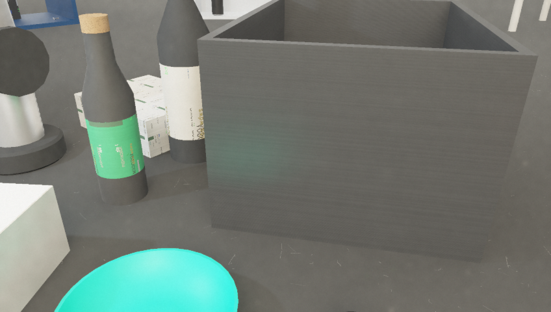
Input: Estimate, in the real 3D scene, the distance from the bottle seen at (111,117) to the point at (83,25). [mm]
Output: 105
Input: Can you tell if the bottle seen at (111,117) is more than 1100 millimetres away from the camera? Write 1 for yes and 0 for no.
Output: 0
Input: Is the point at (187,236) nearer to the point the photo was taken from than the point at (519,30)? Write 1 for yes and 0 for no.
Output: 1
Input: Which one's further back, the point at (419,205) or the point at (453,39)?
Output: point at (453,39)
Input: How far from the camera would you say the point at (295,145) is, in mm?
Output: 434
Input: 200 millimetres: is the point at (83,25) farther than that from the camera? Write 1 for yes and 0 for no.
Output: 1
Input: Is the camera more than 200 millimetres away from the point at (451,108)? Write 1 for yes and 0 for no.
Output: 1
